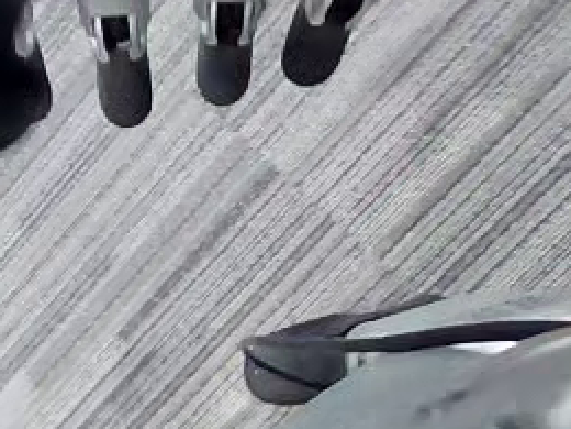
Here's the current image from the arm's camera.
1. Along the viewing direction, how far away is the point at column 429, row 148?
It's roughly 65.0 centimetres from the lens.
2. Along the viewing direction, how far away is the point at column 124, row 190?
It's roughly 69.9 centimetres from the lens.
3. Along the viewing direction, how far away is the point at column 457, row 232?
It's roughly 63.6 centimetres from the lens.
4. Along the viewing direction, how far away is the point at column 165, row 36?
It's roughly 71.4 centimetres from the lens.
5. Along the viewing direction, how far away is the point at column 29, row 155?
It's roughly 72.7 centimetres from the lens.
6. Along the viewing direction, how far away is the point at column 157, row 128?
It's roughly 70.1 centimetres from the lens.
